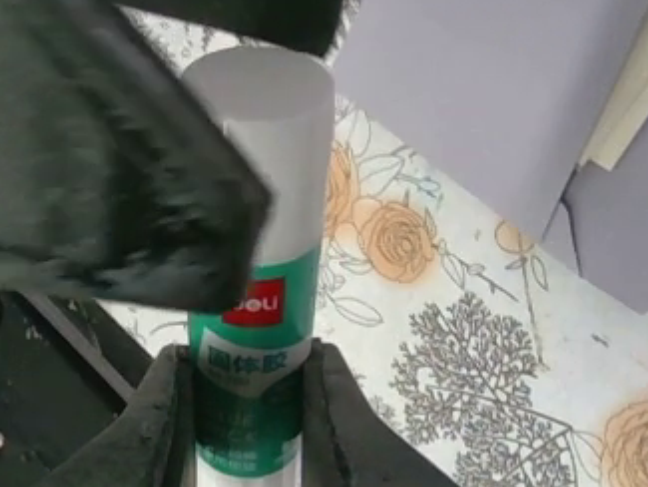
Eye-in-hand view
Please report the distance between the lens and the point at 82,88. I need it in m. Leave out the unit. 0.063
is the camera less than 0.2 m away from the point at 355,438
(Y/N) Y
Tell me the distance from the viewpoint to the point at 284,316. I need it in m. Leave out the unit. 0.123
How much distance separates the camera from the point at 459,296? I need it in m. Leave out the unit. 0.281
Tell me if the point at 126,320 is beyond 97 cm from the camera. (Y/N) N
